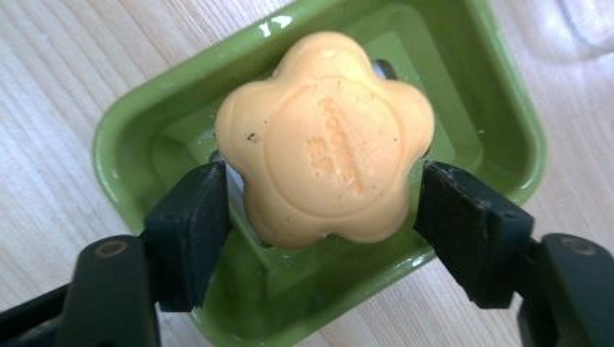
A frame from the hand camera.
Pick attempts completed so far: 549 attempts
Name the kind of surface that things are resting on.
They are on a light wood-grain surface.
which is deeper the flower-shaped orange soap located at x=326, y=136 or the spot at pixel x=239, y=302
spot at pixel x=239, y=302
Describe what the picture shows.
A black gripper holds a pale orange, flower-shaped bar that looks like soap over a green rectangular dish on a light wood-grain surface.
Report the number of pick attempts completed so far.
So far, 549 pick attempts have been completed.
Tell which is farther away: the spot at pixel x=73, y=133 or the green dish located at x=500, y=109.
spot at pixel x=73, y=133
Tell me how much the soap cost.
Can't tell from the photo.
